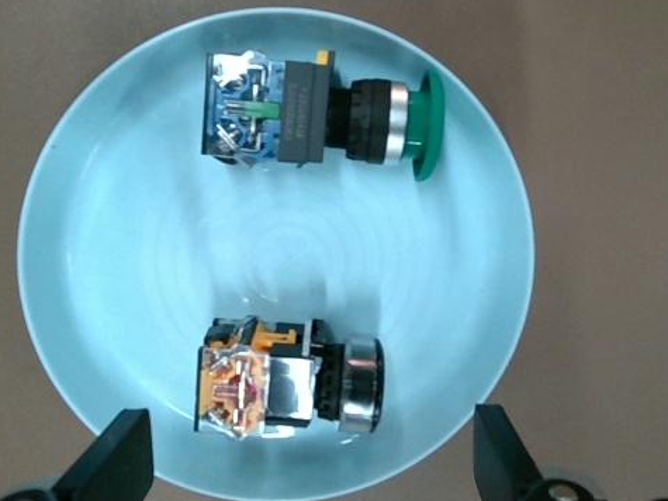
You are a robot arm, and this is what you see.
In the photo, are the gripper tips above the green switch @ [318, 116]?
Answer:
no
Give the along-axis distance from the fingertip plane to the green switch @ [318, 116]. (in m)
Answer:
0.020
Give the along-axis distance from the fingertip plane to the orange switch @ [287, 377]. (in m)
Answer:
0.029
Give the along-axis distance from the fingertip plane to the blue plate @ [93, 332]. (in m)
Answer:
0.045
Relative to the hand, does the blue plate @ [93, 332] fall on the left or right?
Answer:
left
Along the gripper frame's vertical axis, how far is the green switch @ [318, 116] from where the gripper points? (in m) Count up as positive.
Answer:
0.092
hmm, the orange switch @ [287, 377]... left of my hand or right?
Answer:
left
